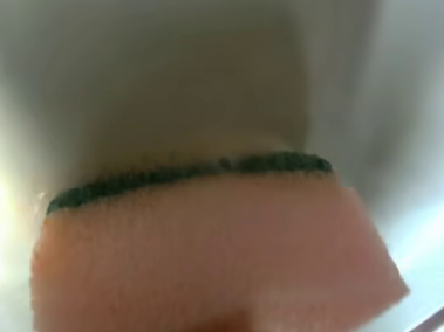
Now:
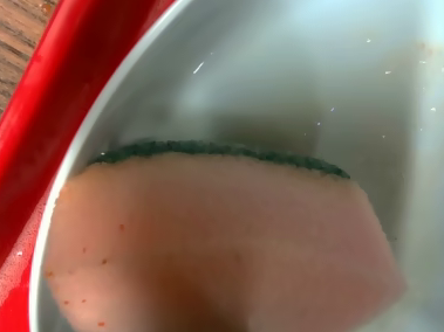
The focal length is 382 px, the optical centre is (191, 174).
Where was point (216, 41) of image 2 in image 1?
out of view
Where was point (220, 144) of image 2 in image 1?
moved
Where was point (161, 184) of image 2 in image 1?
moved
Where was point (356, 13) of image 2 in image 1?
out of view
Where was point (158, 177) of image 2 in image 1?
moved
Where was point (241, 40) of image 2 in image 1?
out of view
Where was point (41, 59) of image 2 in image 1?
out of view
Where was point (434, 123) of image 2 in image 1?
out of view
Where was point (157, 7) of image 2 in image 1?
out of view
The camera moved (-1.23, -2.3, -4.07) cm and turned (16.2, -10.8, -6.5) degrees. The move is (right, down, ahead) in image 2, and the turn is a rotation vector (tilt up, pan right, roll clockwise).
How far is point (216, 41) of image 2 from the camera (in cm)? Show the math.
In image 1: out of view, so can't triangulate
Estimated depth ≈ 7.5 cm
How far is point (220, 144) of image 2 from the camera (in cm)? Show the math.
In image 1: it moved, so can't triangulate
Estimated depth ≈ 8.4 cm
